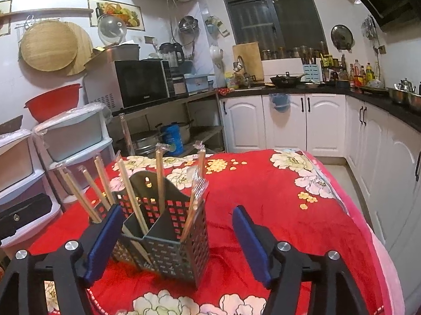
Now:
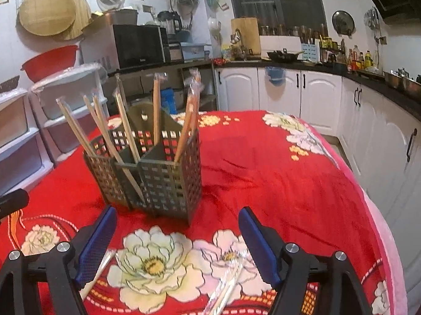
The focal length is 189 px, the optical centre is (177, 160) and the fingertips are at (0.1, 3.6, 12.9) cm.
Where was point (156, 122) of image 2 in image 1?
[160, 194]
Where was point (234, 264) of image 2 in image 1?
out of view
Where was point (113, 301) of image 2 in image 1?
out of view
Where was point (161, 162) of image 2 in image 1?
[167, 241]
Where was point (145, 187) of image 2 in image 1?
[152, 256]
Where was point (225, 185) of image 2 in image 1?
[233, 246]
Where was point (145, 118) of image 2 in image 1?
[149, 186]
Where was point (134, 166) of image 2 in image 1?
[140, 240]
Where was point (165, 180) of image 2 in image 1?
[171, 254]
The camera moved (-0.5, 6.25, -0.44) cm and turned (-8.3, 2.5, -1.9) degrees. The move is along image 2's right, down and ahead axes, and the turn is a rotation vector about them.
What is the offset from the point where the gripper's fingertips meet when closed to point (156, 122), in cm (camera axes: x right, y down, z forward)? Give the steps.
Match in image 1: (160, 194)
Lens distortion: small
With the camera's turn undone = (160, 194) rotated by (8.3, -2.5, 1.9) degrees = (151, 166)
Parallax in y = 166 - 122 = 44 px
Pixels from centre = 166 - 160 = 6 px
Depth = (focal length · move down - pixels from centre · move ahead) / parallax = (189 · 6.25 - 6 · (-0.44)) / 44 = (1181.25 - (-2.64)) / 44 = 1183.89 / 44 = 26.9 cm
Right of the camera ≈ -3.1 cm
Down from the camera ≈ -5.6 cm
Offset = (right, down, depth) - fingertips = (-3.1, -5.6, 26.9) - (0.1, 3.6, 12.9) = (-3.2, -9.2, 14.0) cm
Is that point where the fingertips would close? no
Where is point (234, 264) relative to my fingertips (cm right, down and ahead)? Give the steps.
Match in image 1: out of view, so can't triangulate
Depth ≈ 19.5 cm
Right of the camera ≈ 6.8 cm
Down from the camera ≈ 12.5 cm
Offset = (right, down, depth) - fingertips = (6.8, 12.5, 19.5) - (0.1, 3.6, 12.9) = (6.7, 8.9, 6.6) cm
Is that point where the fingertips would close? no
